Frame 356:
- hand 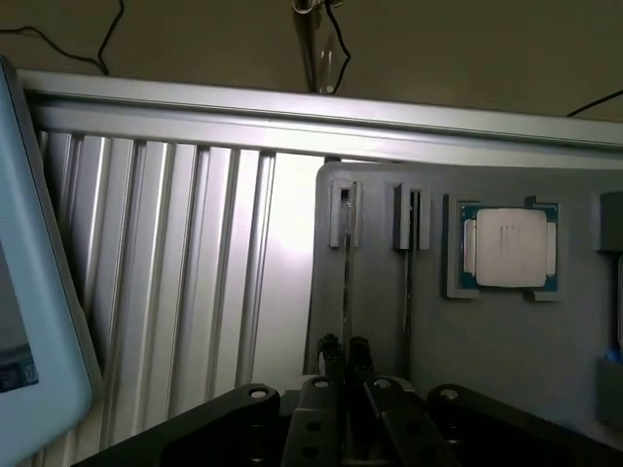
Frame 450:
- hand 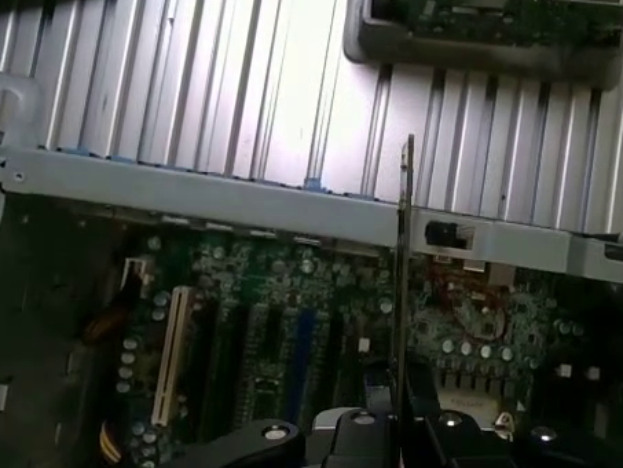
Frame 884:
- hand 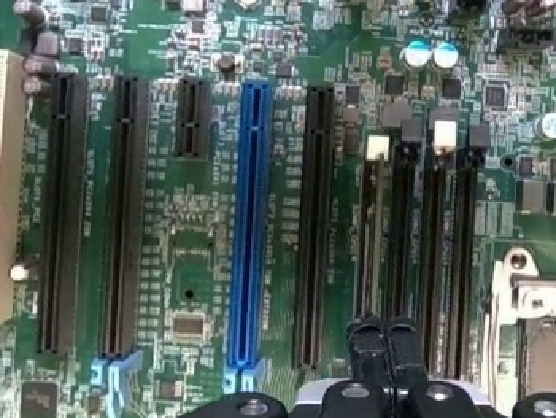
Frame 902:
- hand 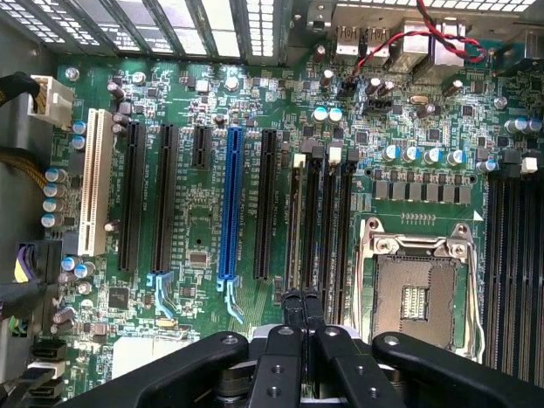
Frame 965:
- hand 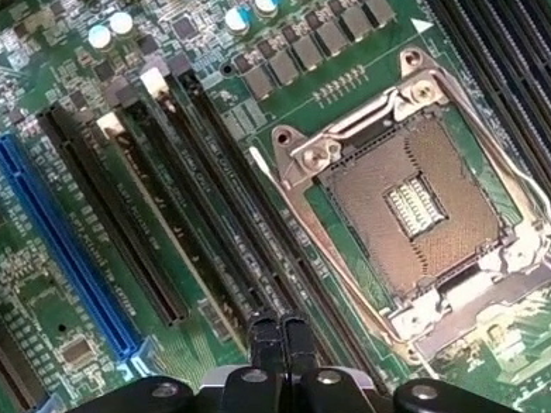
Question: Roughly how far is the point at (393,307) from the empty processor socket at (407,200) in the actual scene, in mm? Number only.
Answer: 40

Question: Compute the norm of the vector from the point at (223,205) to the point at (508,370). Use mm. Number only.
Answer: 124

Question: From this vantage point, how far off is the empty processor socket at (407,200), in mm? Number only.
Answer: 209

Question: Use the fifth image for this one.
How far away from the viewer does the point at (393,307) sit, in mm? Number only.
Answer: 209

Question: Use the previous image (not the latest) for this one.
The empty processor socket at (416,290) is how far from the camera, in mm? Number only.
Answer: 211

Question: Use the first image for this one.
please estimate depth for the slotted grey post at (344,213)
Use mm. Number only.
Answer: 214

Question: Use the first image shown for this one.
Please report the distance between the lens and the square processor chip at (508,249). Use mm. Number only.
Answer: 204

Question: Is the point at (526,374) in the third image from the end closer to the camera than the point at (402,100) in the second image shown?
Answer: yes

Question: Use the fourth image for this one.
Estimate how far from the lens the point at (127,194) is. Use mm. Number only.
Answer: 205

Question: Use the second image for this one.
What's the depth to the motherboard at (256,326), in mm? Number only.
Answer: 361

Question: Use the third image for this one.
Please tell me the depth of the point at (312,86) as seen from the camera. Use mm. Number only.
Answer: 195

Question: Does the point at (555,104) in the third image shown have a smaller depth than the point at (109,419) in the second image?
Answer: yes

